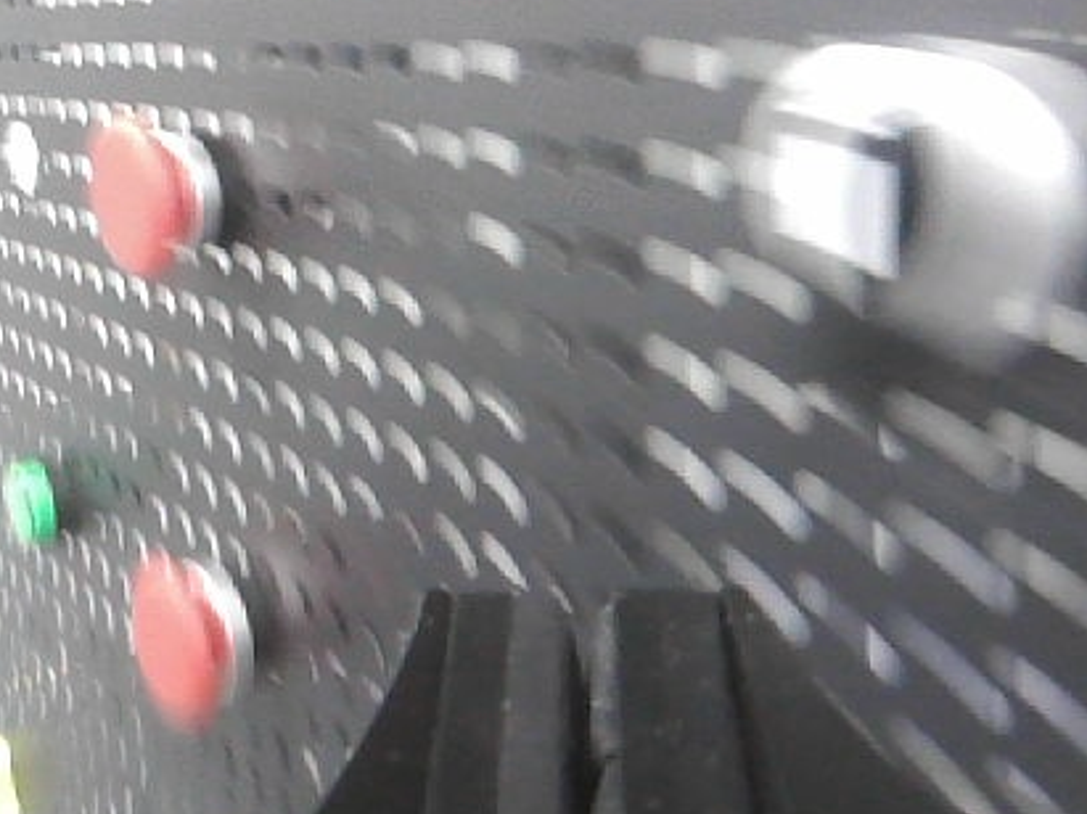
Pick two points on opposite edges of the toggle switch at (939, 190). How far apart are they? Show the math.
Actual span ≈ 4.0 cm
Endpoints: (875, 320), (1011, 48)
Apparent span = √((1011 - 875)² + (320 - 48)²) = 304 px
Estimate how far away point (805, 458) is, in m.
0.201
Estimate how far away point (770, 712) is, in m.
0.088
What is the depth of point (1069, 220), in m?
0.152
